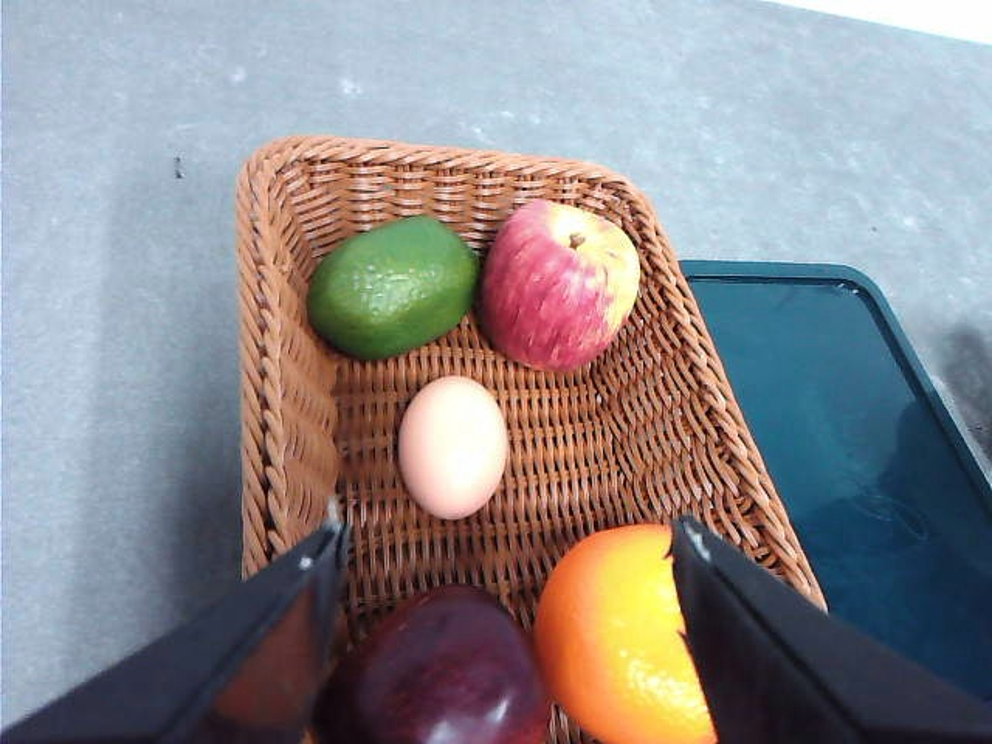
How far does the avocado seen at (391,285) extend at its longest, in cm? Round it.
8 centimeters
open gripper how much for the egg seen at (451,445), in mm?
44 millimeters
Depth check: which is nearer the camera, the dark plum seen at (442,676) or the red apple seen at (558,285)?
the dark plum
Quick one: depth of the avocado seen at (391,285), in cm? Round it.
29 centimeters
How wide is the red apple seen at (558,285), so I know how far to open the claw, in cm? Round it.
7 centimeters
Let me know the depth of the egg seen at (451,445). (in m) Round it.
0.27 meters
